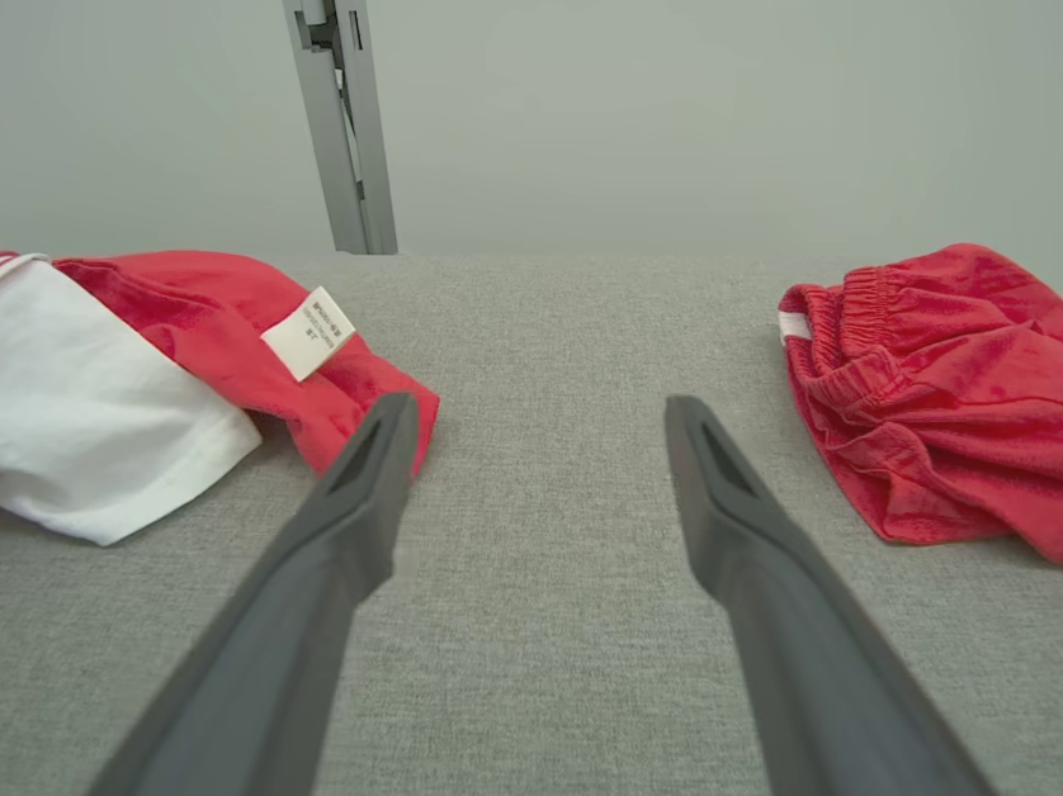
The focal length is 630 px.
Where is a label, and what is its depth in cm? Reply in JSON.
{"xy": [312, 332], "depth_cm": 24.4}
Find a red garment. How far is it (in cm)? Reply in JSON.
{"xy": [990, 427], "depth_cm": 22.4}
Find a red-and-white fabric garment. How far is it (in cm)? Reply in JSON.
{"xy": [26, 379], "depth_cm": 22.6}
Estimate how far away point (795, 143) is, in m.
0.686
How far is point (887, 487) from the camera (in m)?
0.234
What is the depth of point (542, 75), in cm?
65.5
